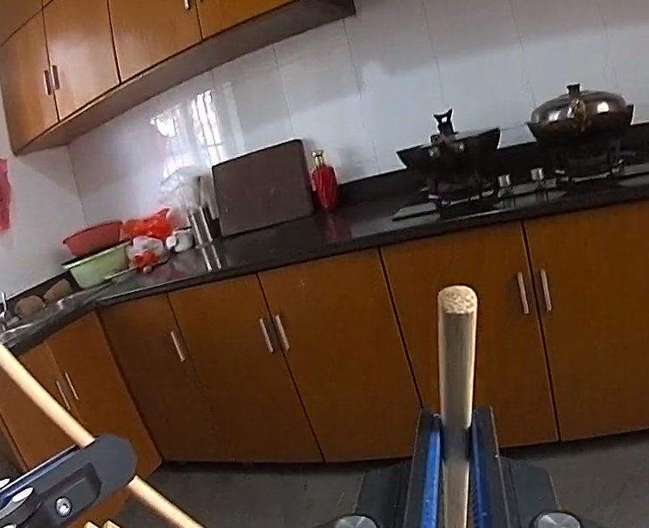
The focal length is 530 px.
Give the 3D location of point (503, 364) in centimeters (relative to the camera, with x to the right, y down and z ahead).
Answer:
(47.8, 27.4, 136.3)

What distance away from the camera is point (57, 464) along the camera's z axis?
0.491ft

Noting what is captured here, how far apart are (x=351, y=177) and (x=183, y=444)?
47.45 inches

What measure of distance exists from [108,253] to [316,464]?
49.66 inches

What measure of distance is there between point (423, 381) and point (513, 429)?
0.987 ft

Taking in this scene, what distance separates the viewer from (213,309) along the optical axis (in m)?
1.662

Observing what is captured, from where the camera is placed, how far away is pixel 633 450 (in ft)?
4.165

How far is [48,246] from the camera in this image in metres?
2.364

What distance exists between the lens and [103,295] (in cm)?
192.0

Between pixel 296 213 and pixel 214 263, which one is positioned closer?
pixel 214 263

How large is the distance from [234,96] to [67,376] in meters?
1.241

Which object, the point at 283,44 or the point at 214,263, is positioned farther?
the point at 283,44

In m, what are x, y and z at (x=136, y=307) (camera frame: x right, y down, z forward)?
(-0.675, 0.141, 1.804)

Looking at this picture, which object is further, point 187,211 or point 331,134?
point 187,211

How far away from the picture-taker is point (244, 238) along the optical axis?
200.5cm

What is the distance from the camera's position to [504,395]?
1.391m

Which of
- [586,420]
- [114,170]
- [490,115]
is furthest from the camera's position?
[114,170]

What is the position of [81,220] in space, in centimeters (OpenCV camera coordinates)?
(-129.2, -23.1, 258.3)

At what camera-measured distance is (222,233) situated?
2160mm

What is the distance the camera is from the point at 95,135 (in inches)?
96.28

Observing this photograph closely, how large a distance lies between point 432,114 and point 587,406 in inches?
43.71

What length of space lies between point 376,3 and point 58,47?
133.5 centimetres

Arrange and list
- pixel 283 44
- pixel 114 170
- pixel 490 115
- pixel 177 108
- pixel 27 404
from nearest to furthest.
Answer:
pixel 27 404 → pixel 490 115 → pixel 283 44 → pixel 177 108 → pixel 114 170
